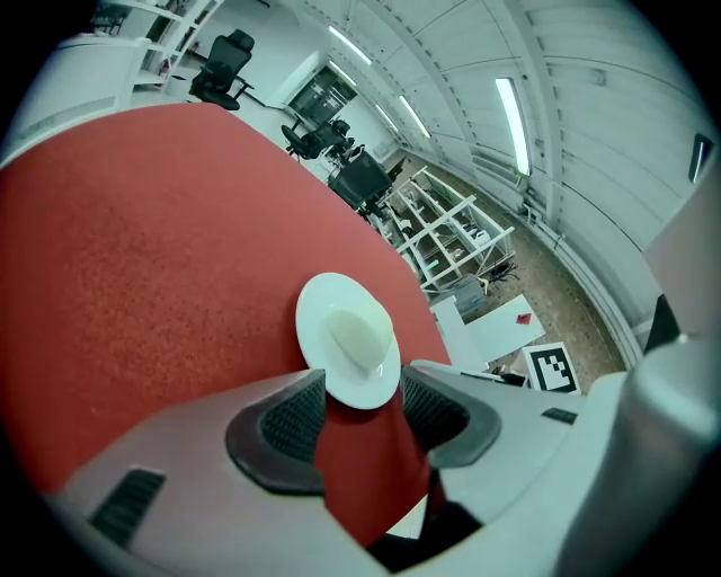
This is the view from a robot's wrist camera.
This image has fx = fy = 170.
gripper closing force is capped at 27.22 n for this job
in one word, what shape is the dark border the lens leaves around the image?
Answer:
round
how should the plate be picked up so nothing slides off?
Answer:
grip the rim, keep it level
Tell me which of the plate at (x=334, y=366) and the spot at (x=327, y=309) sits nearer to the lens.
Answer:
plate at (x=334, y=366)
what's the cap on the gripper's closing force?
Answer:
the closing force is capped at 27.22 n.
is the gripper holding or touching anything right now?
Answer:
the white plate's edge is between or just past the open fingers, but it's hard to tell if they're touching it.
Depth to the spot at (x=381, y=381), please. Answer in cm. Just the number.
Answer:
16.4
